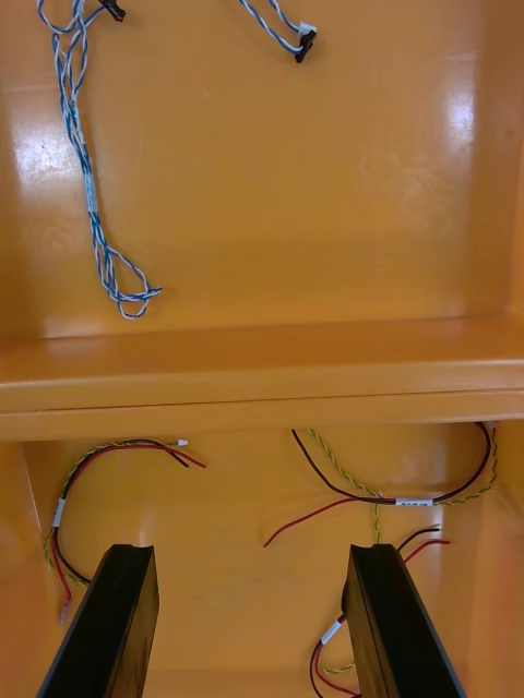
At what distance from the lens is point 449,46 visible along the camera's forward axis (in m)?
0.210

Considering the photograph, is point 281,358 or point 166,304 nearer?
point 281,358

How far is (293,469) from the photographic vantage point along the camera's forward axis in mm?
277

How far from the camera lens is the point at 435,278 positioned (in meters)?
0.242

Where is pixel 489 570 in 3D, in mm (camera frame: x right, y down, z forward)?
(160, 150, 287)

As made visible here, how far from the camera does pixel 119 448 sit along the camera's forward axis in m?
0.276

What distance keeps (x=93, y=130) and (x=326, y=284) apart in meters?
0.149

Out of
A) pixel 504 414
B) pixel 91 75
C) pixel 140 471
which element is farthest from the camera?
pixel 140 471

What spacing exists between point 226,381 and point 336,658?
0.261 m

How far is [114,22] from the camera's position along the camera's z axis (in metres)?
0.210

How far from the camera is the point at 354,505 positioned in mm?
284

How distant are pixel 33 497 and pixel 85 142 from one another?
0.228m

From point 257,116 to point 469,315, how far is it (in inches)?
6.35

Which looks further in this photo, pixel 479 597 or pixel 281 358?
pixel 479 597

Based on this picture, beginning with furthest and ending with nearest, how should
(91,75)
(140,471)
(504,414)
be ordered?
(140,471)
(91,75)
(504,414)

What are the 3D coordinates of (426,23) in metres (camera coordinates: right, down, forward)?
(0.084, -0.158, 0.207)

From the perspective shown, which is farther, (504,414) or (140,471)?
(140,471)

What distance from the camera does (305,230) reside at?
23.6cm

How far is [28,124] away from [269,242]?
140 millimetres

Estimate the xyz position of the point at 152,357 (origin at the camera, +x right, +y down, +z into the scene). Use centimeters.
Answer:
(-5.1, 0.4, 21.8)

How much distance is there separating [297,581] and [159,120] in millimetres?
304

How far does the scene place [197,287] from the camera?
245 millimetres

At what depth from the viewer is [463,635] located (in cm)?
31.2
